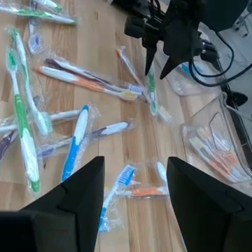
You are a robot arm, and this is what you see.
Work out how far the gripper fingertips are from the green toothbrush at x=151, y=94. (Unit: inches) Round it.

approx 14 in

